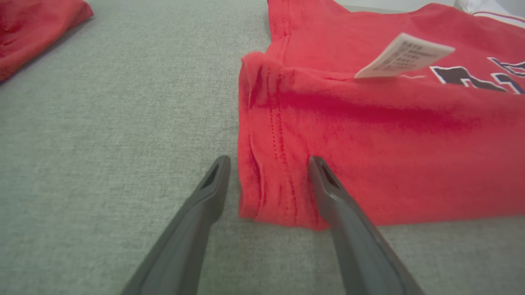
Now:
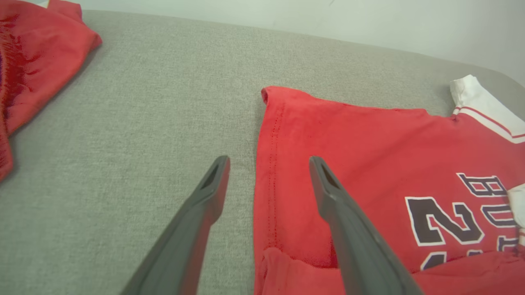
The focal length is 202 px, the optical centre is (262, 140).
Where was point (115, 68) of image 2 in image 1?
[100, 34]
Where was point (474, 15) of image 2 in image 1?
out of view
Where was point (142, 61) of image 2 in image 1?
[132, 27]
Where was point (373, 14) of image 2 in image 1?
out of view
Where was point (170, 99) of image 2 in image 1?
[156, 57]
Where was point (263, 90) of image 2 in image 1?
moved
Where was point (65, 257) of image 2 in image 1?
out of view
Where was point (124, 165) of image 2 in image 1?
[79, 132]
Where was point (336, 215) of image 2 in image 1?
on the gripper
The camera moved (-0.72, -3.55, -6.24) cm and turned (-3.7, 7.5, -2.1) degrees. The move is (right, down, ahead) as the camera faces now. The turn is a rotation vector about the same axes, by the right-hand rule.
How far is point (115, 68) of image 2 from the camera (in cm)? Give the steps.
Same point in image 1: (100, 34)
Lens distortion: too large to triangulate
Depth: about 21.5 cm
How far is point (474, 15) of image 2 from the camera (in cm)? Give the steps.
Same point in image 1: out of view, so can't triangulate
Depth: about 48.6 cm
